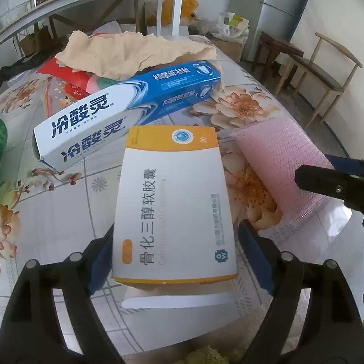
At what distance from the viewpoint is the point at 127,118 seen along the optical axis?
144 mm

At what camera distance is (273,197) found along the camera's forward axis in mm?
146

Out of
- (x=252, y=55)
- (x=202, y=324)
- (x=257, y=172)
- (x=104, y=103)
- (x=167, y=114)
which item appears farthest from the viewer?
(x=252, y=55)

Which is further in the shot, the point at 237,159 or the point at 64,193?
the point at 237,159

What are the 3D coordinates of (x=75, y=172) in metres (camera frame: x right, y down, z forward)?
(-0.104, -0.009, 0.145)

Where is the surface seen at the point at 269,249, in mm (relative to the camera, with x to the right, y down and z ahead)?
(46, 36, 78)

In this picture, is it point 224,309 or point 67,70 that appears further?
point 67,70

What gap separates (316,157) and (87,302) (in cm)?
20.2

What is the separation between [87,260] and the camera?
0.226ft

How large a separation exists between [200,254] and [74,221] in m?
0.106

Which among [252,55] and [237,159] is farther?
[252,55]

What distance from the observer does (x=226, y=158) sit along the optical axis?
165 millimetres

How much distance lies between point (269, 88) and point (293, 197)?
1478mm

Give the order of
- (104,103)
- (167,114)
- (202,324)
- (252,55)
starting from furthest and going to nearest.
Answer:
(252,55), (167,114), (104,103), (202,324)

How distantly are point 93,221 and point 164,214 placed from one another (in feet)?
0.222

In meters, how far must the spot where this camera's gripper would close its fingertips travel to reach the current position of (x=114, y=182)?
0.068

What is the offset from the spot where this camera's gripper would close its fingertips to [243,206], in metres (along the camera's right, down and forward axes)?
(0.053, -0.011, 0.010)

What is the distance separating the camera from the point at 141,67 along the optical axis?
0.153m

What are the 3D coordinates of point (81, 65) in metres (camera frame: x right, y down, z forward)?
(-0.130, -0.150, 0.156)

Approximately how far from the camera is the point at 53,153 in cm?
11.0

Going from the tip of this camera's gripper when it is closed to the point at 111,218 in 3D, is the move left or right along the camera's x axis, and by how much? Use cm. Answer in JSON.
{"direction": "left", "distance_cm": 5.6}

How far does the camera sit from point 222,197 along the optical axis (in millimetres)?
109

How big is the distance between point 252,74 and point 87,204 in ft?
5.447

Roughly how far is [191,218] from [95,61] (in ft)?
0.707

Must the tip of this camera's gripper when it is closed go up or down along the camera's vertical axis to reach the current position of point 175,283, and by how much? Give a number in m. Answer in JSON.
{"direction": "down", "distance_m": 0.022}

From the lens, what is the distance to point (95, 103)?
123mm

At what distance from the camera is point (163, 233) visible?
9.4 cm
